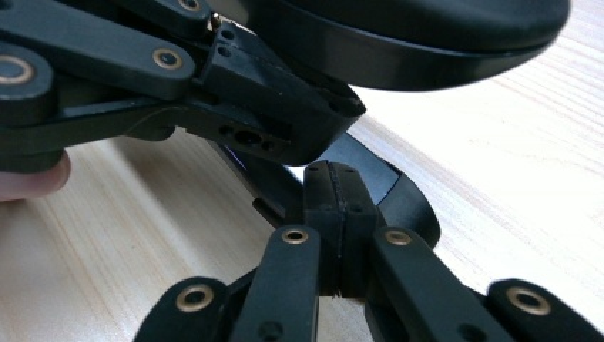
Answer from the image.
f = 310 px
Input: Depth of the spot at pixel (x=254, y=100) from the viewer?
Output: 7.1cm
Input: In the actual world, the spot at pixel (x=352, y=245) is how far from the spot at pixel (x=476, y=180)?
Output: 9.6cm
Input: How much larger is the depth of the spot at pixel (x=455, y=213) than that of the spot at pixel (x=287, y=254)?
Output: 6.9cm
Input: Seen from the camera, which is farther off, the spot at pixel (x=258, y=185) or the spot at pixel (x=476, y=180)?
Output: the spot at pixel (x=476, y=180)
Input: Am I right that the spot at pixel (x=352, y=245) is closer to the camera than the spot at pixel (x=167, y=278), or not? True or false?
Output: true
